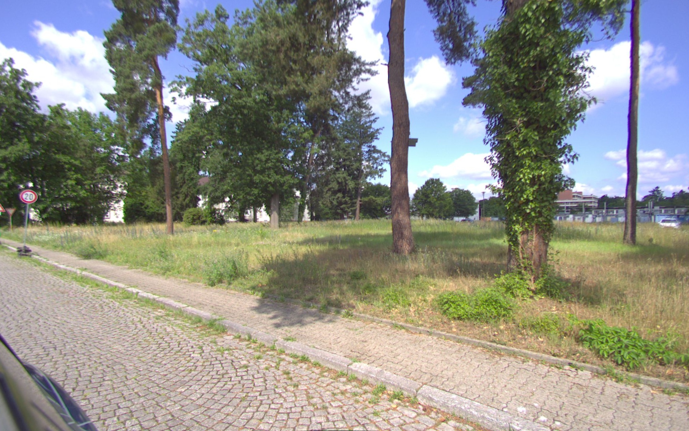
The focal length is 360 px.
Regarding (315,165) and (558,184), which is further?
(315,165)

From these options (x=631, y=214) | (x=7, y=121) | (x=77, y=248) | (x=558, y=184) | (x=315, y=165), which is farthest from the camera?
(x=315, y=165)

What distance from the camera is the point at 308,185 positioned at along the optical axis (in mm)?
49421

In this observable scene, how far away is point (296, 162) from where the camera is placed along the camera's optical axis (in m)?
43.4

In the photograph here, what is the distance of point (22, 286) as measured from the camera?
8.35 meters

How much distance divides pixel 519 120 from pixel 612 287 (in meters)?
3.00

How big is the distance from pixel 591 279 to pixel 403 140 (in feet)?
22.9

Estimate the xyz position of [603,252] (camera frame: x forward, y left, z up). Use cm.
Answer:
(1121, -826, -116)

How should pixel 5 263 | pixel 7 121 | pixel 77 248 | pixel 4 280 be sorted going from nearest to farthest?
1. pixel 4 280
2. pixel 5 263
3. pixel 77 248
4. pixel 7 121

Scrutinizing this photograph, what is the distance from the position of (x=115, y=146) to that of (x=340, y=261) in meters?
55.1

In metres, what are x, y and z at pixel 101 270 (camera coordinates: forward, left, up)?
(10.70, 7.11, -1.63)

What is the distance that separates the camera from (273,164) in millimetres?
39980

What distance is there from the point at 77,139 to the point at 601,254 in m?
61.6

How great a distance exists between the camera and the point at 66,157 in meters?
40.7

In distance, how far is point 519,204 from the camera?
554 cm

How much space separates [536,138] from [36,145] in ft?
168

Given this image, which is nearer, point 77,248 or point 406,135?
point 406,135

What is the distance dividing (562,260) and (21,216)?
1986 inches

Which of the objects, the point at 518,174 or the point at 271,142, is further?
the point at 271,142

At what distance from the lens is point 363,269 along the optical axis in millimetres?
8160

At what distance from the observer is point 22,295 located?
7237 mm

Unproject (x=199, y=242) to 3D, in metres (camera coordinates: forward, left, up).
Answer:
(19.57, 7.62, -1.53)

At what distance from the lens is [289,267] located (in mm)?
8257
